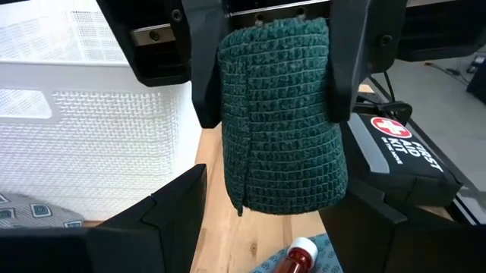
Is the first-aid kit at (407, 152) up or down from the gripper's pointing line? Go down.
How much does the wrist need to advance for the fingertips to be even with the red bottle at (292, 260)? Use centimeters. 9.6 centimeters.
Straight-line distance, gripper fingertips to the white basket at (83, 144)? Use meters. approx 0.205 meters
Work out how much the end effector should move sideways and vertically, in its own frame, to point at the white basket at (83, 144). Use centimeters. It's 16.2 centimeters to the left and 3.5 centimeters down in the gripper's frame.
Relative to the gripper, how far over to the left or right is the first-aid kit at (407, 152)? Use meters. Close to 0.232 meters to the right.
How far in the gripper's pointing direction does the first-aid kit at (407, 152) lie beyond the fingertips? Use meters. Roughly 0.233 meters.
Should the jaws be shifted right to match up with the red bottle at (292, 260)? yes
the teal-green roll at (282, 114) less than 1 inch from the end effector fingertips no
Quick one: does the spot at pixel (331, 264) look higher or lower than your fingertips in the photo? The spot at pixel (331, 264) is lower in the photo.
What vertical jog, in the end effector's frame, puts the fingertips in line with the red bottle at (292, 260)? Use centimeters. For the arm to point straight at the red bottle at (292, 260), its up/down shift in gripper coordinates is 15.4 centimeters down.
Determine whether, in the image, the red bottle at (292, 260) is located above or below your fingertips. The red bottle at (292, 260) appears below the fingertips in the image.
